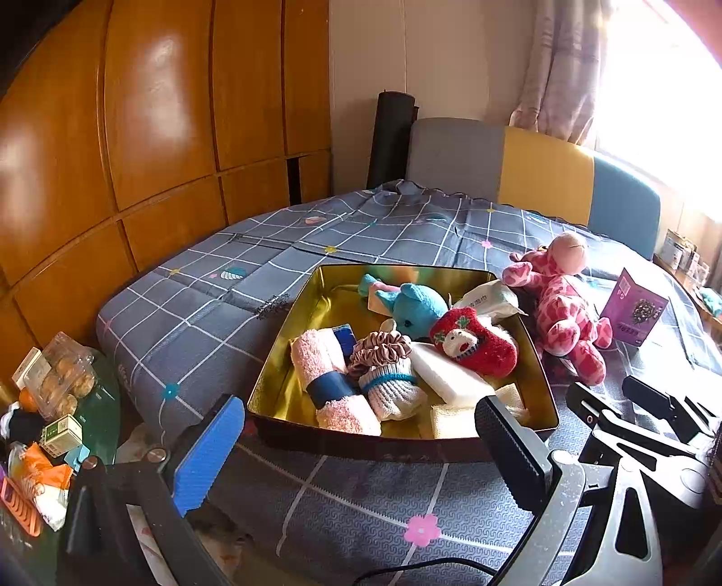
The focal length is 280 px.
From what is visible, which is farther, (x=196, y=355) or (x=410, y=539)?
(x=196, y=355)

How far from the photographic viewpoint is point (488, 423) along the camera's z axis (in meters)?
0.093

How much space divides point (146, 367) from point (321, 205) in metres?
0.691

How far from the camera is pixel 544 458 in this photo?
6.2 centimetres

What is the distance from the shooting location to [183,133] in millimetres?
585

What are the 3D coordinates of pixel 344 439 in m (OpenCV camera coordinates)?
(-0.011, 0.098, 0.201)

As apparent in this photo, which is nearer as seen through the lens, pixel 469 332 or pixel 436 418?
pixel 436 418

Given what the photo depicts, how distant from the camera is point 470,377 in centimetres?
23.9

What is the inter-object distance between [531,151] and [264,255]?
985 mm

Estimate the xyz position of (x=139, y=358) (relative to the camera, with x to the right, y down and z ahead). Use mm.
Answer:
(-335, 67, 323)

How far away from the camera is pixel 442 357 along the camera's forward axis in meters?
0.268

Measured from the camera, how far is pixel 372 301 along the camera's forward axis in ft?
1.227

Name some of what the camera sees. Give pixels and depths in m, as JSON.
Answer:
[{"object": "ruffled brown scrunchie", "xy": [381, 350], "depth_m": 0.252}, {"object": "fuzzy pink towel roll", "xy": [332, 383], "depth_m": 0.246}, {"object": "smooth white foam block", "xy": [451, 379], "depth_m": 0.234}, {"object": "crinkled white tissue pack", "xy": [490, 300], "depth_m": 0.329}, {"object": "blue plush elephant", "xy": [413, 309], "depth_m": 0.307}]

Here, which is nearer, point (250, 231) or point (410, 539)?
point (410, 539)

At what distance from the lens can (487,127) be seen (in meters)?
0.798

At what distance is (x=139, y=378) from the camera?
298 mm

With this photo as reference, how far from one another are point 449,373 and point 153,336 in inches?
17.21

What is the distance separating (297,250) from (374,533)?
0.532 m
